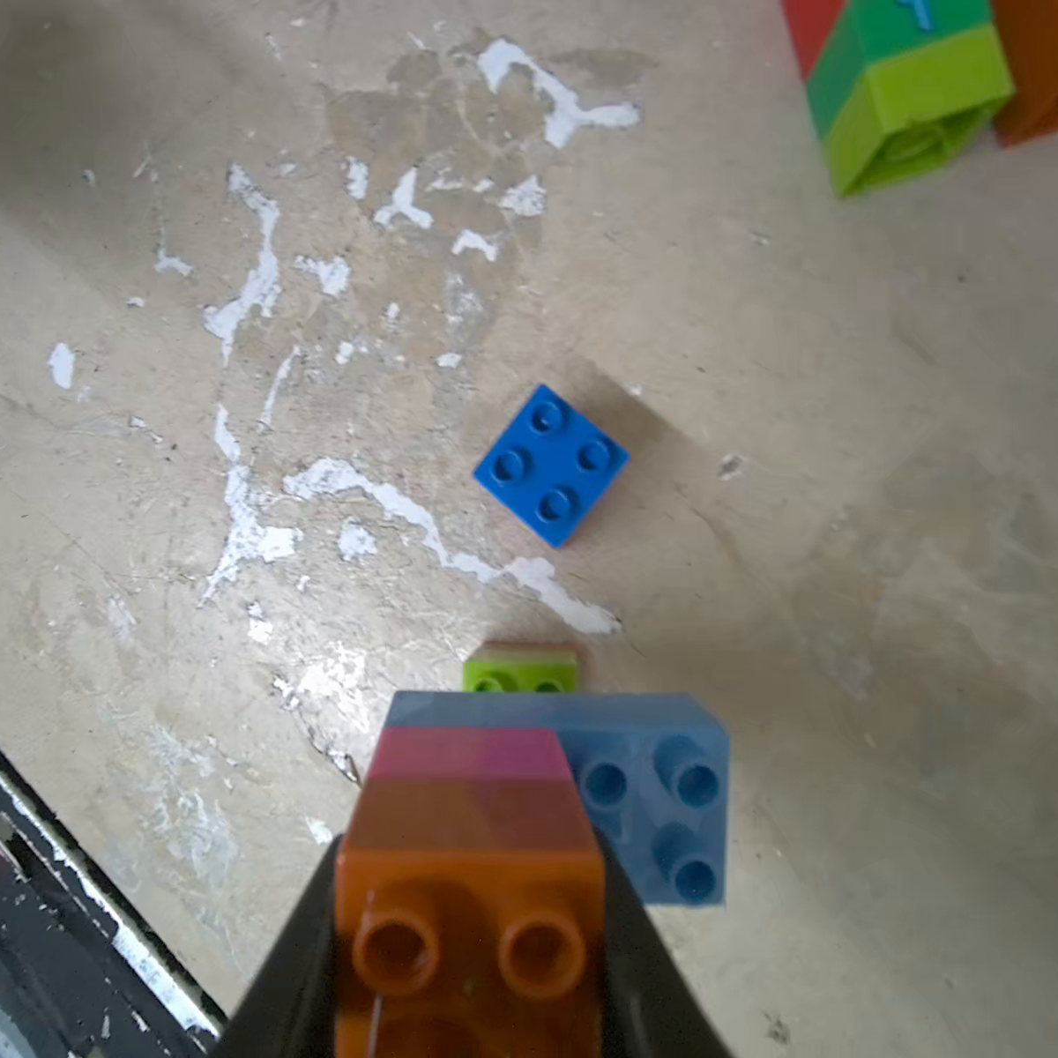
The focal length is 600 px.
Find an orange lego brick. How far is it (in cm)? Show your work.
Location: (471, 861)
Opposite edges: (335, 916), (602, 916)
Apparent size = 602 − 335 = 267 px
Real size ≈ 3.2 cm
Distance from the camera = focal length × real size / apparent size = 600 × 3.2 / 267 = 7.2 cm
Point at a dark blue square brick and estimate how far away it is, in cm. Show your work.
Location: (553, 460)
Opposite edges: (514, 513), (586, 419)
Apparent size = √((586 − 514)² + (513 − 419)²) = 118 px
Real size ≈ 3.1 cm
Distance from the camera = focal length × real size / apparent size = 600 × 3.1 / 118 = 15.8 cm
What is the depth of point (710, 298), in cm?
19.6
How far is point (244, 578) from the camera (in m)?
0.221
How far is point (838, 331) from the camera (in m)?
0.188
